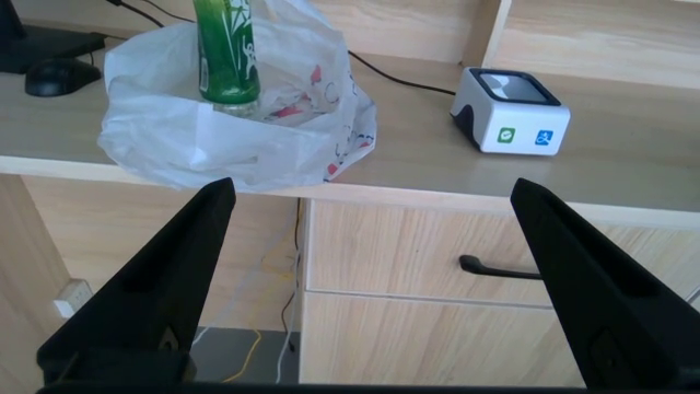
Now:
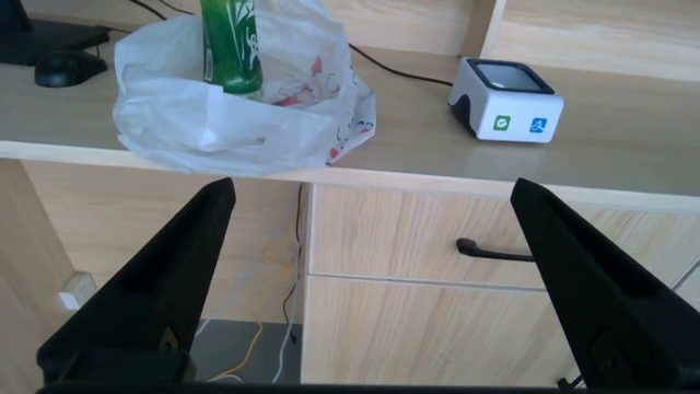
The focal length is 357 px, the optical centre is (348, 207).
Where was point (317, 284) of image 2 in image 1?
[315, 299]
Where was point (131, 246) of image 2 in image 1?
[128, 254]
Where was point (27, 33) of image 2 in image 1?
[20, 40]
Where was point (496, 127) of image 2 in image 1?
[500, 139]
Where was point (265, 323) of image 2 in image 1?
[263, 331]
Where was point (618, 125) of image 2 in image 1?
[624, 136]
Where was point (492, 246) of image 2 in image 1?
[496, 263]
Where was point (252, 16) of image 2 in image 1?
[248, 25]
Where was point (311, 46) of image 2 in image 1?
[310, 54]
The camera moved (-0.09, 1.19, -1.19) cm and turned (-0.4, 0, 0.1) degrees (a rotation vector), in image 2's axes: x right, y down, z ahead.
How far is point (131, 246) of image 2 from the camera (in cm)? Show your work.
Match in image 1: (128, 254)
Lens distortion: small
Without the rotation = (128, 254) rotated by (0.4, 0, -0.1) degrees = (128, 252)
Disparity in y = 252 - 246 = 6 px, too small to triangulate
Depth ≈ 95.7 cm
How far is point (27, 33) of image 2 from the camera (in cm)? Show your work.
Match in image 1: (20, 40)
Lens distortion: small
Without the rotation = (20, 40) rotated by (0.4, 0, -0.1) degrees = (19, 38)
Disparity in x = 19 - 27 = -8 px, too small to triangulate
Depth ≈ 50.8 cm
